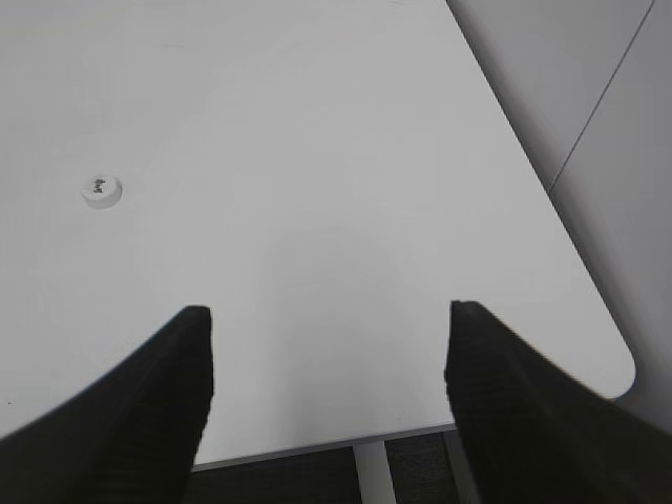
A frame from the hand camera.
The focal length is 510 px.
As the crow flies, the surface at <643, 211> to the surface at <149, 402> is 17.0 inches.
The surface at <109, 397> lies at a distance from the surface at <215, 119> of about 18.2 inches.
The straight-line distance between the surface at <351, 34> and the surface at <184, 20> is 7.8 inches.
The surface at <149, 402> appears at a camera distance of 3.2 inches.
